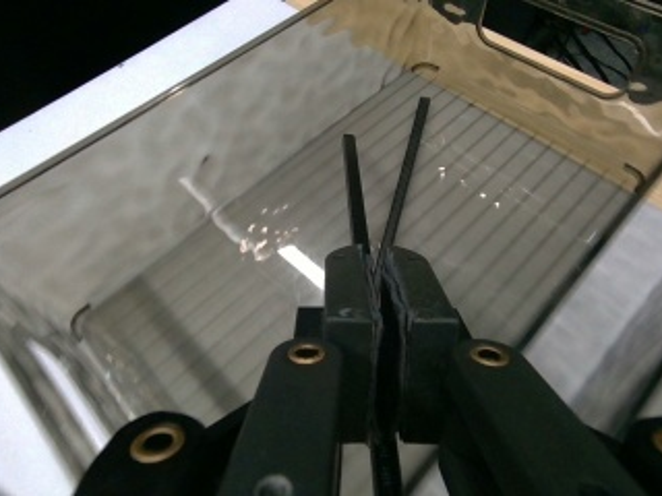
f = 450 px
Input: Can you tell how far the bin at (x=98, y=207) is from the camera?
(1) 18.2 cm
(2) 35.9 cm
Output: 1
Input: Does the gap between the lens and pixel (x=555, y=156) exceed 50 cm?
(1) Yes
(2) No
Output: 2
Input: Distance from camera to pixel (x=507, y=226) minus distance to pixel (x=505, y=383): what is it?
(1) 15.6 cm
(2) 55.9 cm
(3) 36.5 cm
(4) 23.9 cm
Output: 1
Input: Please tell me the depth of pixel (x=54, y=168) as seen from the camera.
(1) 15.8 cm
(2) 9.4 cm
(3) 26.8 cm
Output: 1
Input: Between the chopsticks at (x=406, y=168) and pixel (x=85, y=236), which is nearer the lens?
(1) the chopsticks at (x=406, y=168)
(2) pixel (x=85, y=236)
Output: 2
Input: Which is the more distant of pixel (x=363, y=408) and pixel (x=195, y=275)?
(1) pixel (x=363, y=408)
(2) pixel (x=195, y=275)
Output: 2
Input: Report the point-to-point distance between the bin at (x=98, y=207) and the chopsticks at (x=406, y=168).
(1) 9.5 cm
(2) 14.9 cm
Output: 2
